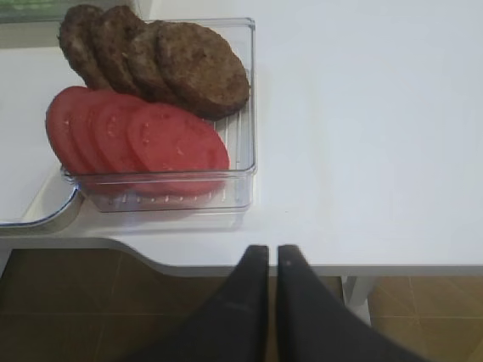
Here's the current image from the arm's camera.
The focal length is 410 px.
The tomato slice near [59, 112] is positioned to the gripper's left.
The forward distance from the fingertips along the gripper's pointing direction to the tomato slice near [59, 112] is 7.3 inches.
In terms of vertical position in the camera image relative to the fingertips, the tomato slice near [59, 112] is further up.
